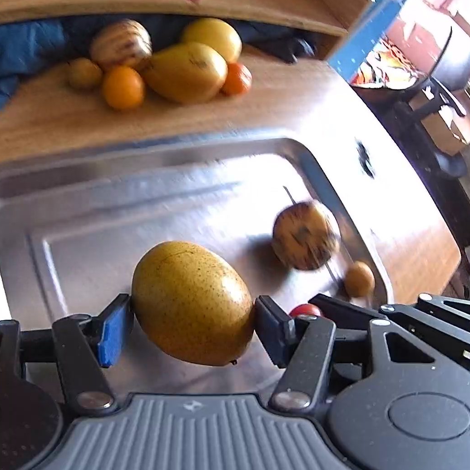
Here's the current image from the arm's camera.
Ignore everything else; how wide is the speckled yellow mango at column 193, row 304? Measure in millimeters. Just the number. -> 57
